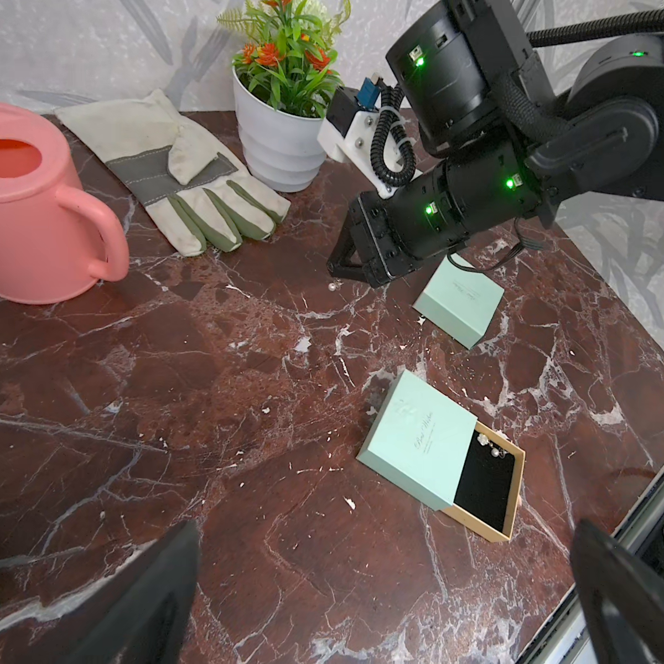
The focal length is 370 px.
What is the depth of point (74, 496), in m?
0.28
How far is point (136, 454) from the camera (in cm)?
30.5
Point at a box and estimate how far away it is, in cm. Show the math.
Location: (421, 448)
Endpoints: (379, 412), (517, 504)
Size in the image = √((517 - 379)² + (504 - 412)²) = 166 px
Physical size ≈ 16.7 cm
Distance from the camera = focal length · physical size / size in the image = 370 · 16.7 / 166 = 37.2 cm
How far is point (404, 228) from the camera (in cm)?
28.7
